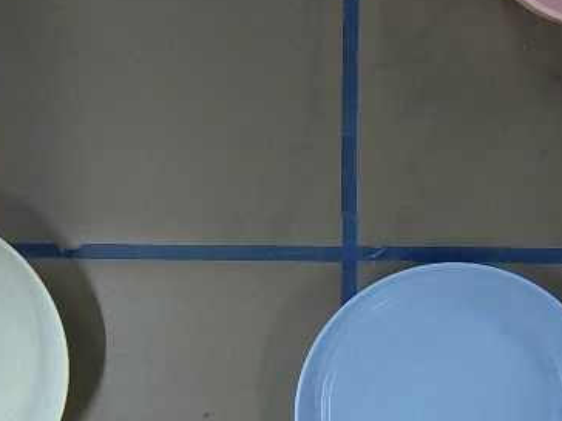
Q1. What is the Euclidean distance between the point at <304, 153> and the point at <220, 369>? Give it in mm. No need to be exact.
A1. 154 millimeters

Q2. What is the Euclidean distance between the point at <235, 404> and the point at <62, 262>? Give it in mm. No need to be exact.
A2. 148 millimeters

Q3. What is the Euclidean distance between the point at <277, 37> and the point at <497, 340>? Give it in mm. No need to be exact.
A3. 243 millimeters

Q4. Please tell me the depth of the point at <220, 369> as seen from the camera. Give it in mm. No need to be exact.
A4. 478 millimeters

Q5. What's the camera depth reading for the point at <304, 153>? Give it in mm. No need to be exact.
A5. 471 millimeters

